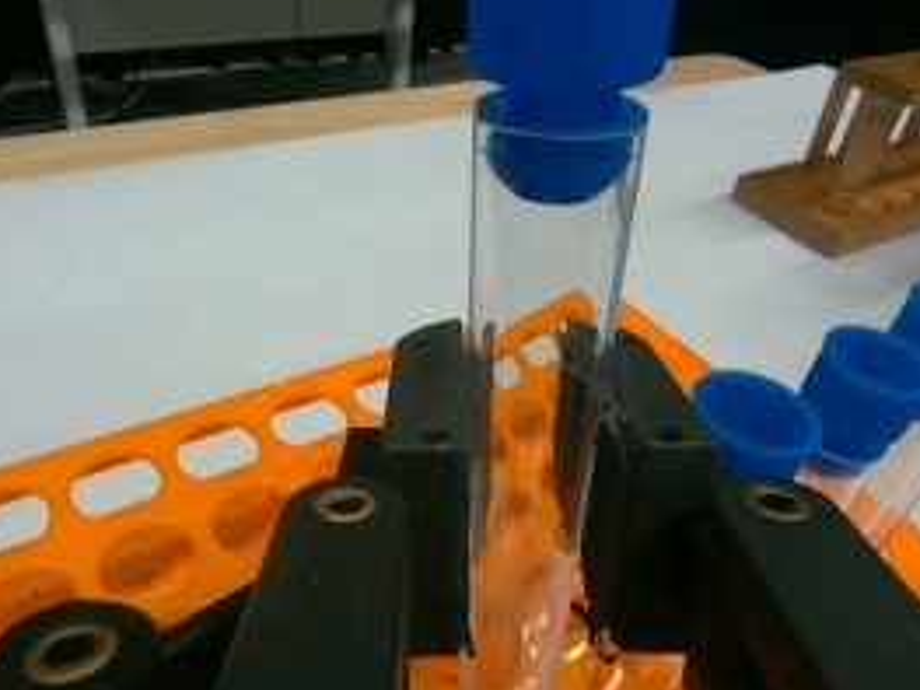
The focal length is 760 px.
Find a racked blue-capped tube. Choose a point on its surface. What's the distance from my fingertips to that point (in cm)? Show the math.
Where the fingertips would meet: pixel (509, 412), depth ≈ 11.4 cm
Racked blue-capped tube: pixel (869, 387), depth ≈ 10.3 cm
Forward = object depth − fingertip depth = 10.3 − 11.4 = -1.1 cm
Right of the fingertips ≈ 4.9 cm
Down from the fingertips ≈ -0.4 cm
Total distance = √(forward² + right² + down²) = √((-1.1)² + 4.9² + (-0.4)²) = 5.0 cm
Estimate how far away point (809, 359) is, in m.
0.307
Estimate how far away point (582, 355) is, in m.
0.070
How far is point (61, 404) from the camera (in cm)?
24.8
